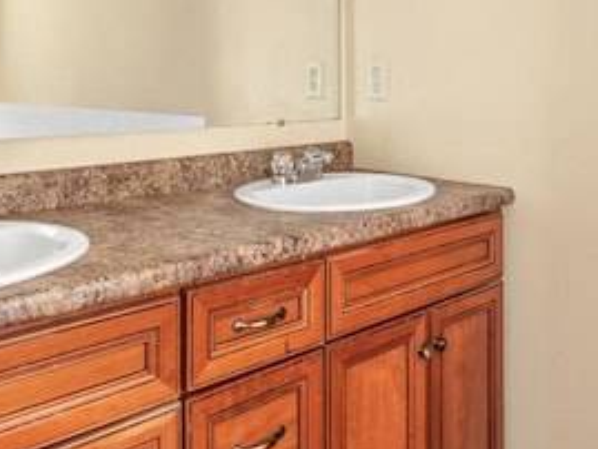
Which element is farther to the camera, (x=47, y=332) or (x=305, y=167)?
(x=305, y=167)

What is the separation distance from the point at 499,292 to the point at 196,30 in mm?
1011

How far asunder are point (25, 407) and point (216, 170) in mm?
908

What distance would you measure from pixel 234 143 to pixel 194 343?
32.5 inches

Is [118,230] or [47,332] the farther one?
[118,230]

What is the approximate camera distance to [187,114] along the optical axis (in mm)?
1792

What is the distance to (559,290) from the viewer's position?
1.71 m

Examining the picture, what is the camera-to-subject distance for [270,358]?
1.32 meters

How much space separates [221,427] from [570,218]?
3.02ft

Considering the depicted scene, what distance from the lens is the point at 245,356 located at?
4.19 ft

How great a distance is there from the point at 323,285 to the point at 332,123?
85 cm

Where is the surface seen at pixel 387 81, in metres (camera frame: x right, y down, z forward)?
(0.26, -0.41, 1.99)

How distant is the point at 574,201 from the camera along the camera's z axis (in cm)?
164

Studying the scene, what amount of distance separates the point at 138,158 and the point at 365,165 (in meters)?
0.70

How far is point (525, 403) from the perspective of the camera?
1.84 metres

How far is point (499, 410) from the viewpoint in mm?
1851

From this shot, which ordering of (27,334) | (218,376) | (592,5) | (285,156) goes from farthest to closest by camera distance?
1. (285,156)
2. (592,5)
3. (218,376)
4. (27,334)

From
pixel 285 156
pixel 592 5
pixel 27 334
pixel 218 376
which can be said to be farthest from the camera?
pixel 285 156

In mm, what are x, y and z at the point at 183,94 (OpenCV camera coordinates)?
(-291, -334, 1777)

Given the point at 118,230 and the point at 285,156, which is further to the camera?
the point at 285,156

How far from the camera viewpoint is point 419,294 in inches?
61.8

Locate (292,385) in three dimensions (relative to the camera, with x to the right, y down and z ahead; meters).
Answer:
(-0.01, 0.28, 1.37)

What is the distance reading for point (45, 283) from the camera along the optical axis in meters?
1.02
